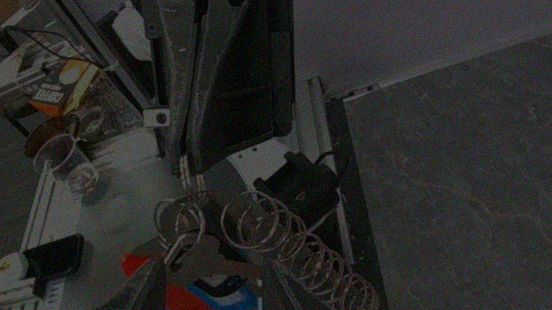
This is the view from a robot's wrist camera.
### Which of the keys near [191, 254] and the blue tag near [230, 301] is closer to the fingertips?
The keys.

